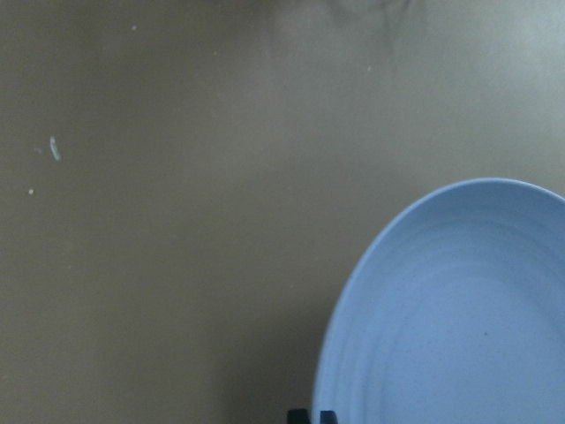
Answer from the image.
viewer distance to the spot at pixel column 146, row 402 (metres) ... 0.186
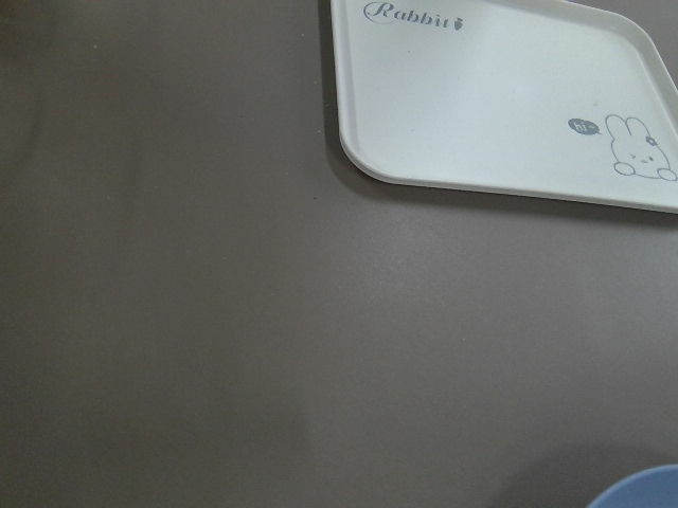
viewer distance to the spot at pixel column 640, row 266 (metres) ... 0.336
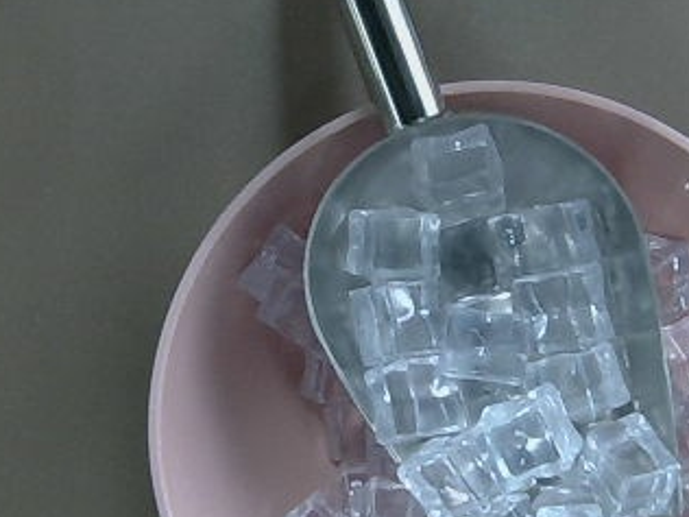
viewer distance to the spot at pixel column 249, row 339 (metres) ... 0.338
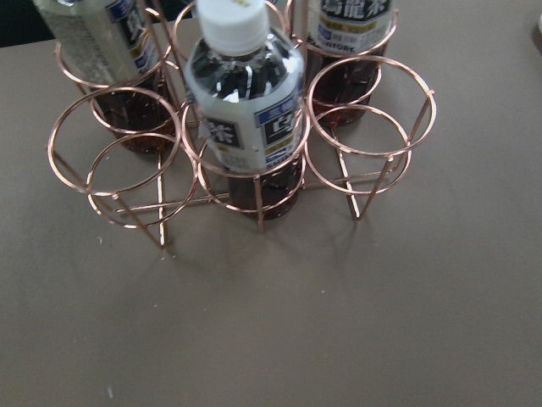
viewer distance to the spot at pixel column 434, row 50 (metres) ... 0.442
